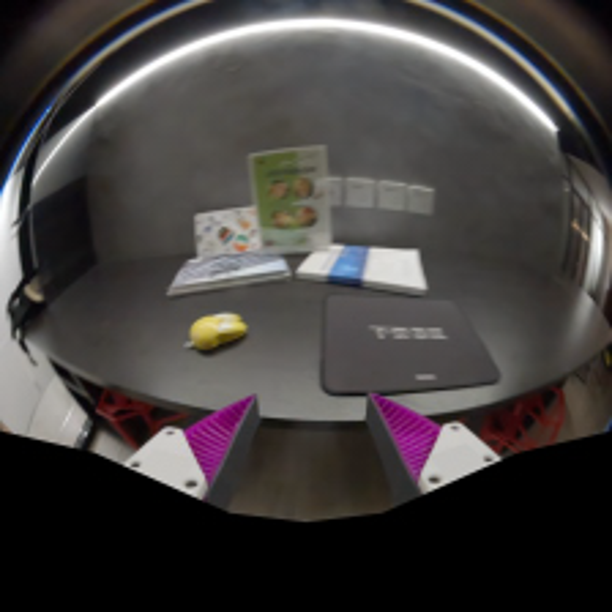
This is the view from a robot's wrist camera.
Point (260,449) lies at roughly 1.027 m from the camera.
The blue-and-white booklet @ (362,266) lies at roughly 0.582 m from the camera.
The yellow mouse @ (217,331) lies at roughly 0.348 m from the camera.
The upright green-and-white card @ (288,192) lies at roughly 0.616 m from the camera.
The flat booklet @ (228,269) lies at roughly 0.612 m from the camera.
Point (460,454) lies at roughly 0.064 m from the camera.
